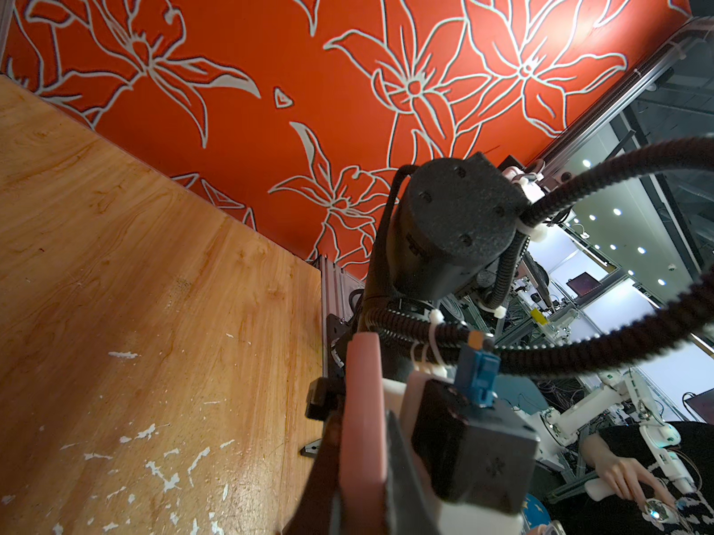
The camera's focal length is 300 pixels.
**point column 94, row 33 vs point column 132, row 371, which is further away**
point column 94, row 33

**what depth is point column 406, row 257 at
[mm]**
about 167 millimeters

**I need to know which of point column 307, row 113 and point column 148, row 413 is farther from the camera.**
point column 307, row 113

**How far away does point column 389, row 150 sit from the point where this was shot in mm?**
about 708 millimeters

